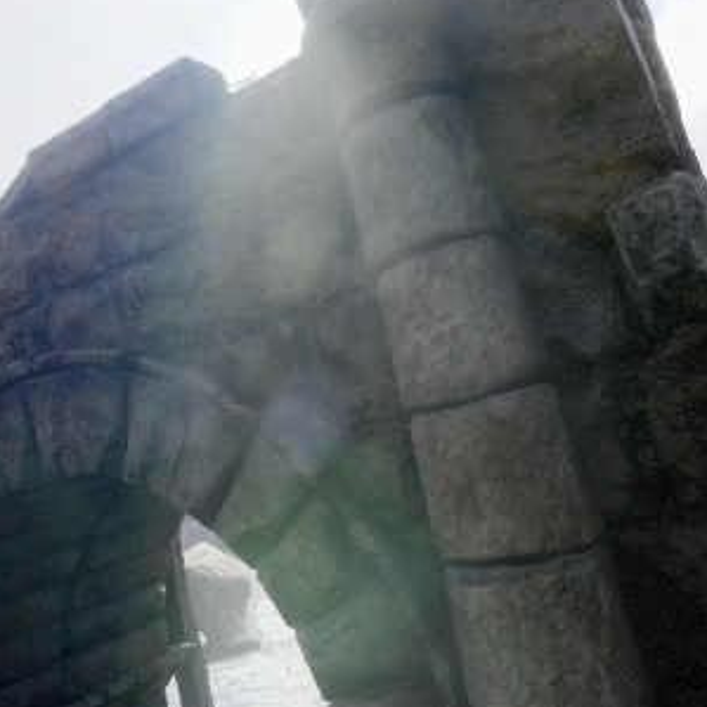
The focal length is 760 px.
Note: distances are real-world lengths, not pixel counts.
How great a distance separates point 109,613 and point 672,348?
563 cm

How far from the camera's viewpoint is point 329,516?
3.60 meters

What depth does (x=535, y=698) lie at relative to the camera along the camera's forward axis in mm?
2822

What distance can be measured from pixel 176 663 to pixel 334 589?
4.46 meters

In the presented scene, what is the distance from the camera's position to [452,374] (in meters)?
3.00

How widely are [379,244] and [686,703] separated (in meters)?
2.09

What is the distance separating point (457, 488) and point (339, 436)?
2.60 ft

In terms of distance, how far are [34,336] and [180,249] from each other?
1298 mm

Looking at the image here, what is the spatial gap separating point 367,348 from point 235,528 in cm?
117

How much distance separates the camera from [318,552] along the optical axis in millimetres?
3624

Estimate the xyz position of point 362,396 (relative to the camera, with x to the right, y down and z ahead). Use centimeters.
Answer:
(3, 19, 355)

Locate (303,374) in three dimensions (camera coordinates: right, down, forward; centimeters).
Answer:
(-25, 10, 370)

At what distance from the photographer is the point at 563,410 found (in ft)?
10.1

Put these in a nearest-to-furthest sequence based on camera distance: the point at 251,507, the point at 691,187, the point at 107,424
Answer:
1. the point at 691,187
2. the point at 251,507
3. the point at 107,424

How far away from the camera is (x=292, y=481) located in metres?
3.71

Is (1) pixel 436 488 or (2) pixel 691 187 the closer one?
(2) pixel 691 187

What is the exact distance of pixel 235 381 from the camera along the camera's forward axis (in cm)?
390

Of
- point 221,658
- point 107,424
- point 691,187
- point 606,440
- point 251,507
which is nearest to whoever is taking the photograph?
point 691,187

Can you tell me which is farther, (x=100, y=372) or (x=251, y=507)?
(x=100, y=372)

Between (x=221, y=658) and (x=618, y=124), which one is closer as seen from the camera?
(x=618, y=124)

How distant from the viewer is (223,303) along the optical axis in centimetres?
393

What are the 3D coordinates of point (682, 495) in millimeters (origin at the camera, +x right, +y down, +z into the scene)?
(1210, 521, 2937)

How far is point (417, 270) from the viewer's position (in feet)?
10.2
